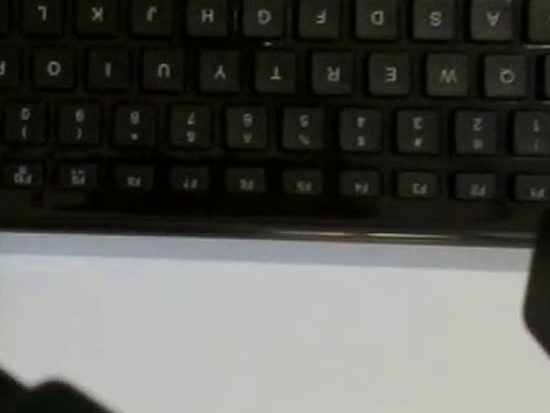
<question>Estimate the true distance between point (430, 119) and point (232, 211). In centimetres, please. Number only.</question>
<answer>7</answer>
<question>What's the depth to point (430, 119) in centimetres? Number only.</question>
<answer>35</answer>
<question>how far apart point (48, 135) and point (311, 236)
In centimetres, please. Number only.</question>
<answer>10</answer>
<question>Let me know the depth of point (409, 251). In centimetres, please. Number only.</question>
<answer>37</answer>
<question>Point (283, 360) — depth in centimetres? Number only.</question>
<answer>37</answer>
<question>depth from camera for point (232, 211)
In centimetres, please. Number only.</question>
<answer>34</answer>
